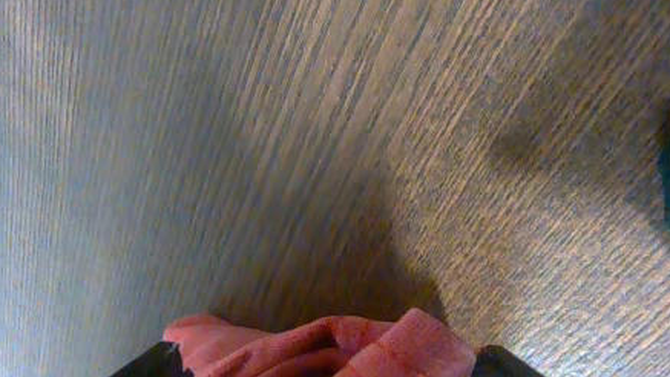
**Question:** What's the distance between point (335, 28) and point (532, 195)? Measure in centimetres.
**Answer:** 6.2 centimetres or so.

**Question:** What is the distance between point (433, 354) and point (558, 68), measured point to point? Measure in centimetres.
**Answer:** ~6.5 centimetres

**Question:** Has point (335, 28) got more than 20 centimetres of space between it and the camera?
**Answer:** No.

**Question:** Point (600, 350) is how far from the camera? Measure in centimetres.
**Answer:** Estimated at 12.3 centimetres.

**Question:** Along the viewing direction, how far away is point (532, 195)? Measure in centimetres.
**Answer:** That's 11.7 centimetres.

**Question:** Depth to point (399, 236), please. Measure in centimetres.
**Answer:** Looks like 13.6 centimetres.

